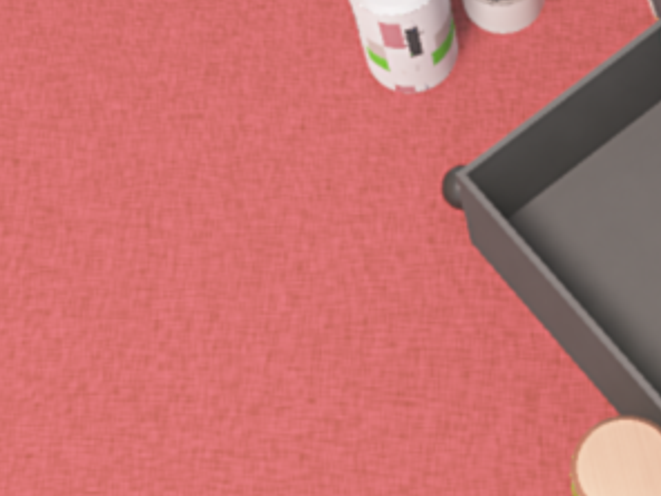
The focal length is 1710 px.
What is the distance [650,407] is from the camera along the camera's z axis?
1.03m

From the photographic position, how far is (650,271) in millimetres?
1163

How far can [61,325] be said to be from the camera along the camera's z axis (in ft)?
4.00

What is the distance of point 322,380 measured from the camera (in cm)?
117.5

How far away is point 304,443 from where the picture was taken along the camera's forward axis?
3.808 feet

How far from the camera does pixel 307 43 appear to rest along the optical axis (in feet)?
4.17
